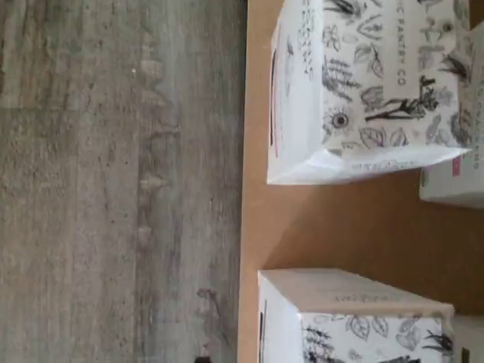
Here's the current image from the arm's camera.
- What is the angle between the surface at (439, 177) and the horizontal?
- Roughly 89 deg.
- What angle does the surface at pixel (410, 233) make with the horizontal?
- Roughly 0 deg.
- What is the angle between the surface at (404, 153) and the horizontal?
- Roughly 79 deg.
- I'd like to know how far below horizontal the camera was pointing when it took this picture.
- Roughly 85 deg.
